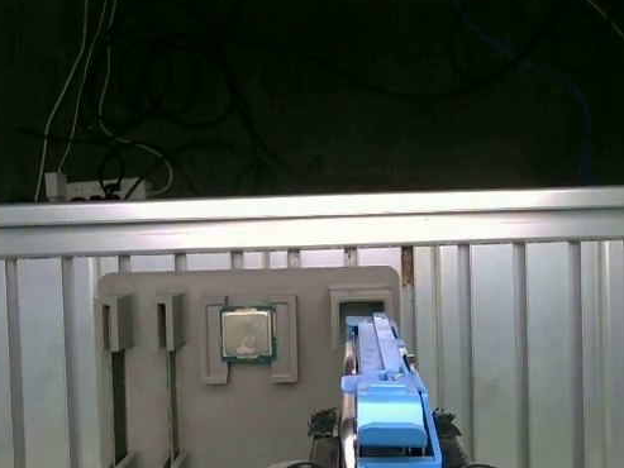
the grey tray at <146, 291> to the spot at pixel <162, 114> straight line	95.7 cm
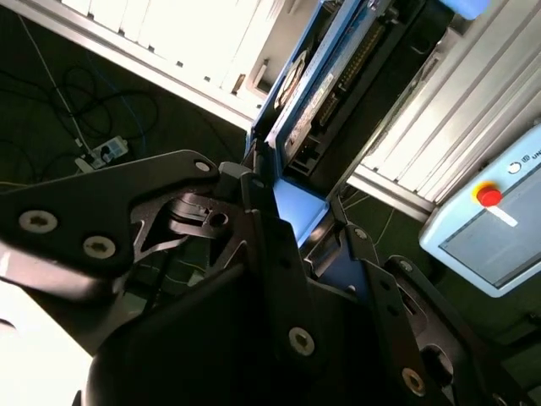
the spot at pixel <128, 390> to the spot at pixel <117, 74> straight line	142.4 cm
